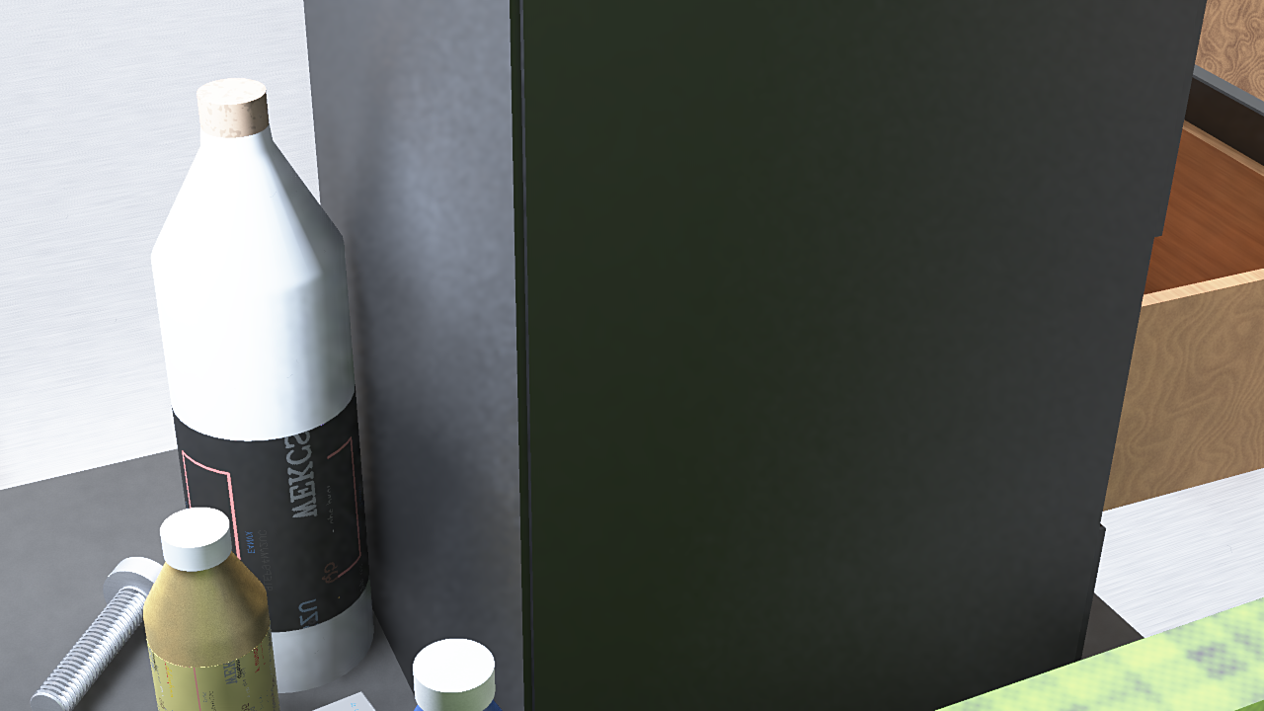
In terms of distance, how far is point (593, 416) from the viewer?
0.645 meters

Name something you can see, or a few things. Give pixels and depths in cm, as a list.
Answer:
- bolt (100,636): 89.8 cm

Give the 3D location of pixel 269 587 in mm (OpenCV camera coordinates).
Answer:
(-178, 114, 868)

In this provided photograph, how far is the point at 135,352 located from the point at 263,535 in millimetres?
1846

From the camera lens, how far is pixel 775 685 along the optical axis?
2.478ft

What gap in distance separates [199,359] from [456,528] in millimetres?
152

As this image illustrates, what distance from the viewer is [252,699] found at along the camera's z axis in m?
0.815

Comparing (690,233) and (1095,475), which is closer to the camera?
(690,233)

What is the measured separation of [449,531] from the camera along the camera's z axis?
0.764 metres

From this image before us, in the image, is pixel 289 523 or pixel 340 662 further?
pixel 340 662

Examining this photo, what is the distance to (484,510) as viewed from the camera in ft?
2.306

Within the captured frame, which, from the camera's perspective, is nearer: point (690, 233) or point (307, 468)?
point (690, 233)

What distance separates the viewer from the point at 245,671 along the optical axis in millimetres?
805

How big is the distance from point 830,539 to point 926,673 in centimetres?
10.7

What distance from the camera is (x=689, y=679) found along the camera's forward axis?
0.732 m

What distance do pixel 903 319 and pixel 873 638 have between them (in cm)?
16.0

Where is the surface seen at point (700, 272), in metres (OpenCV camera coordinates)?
(0.025, -0.030, 0.632)

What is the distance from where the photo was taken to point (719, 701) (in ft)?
2.447
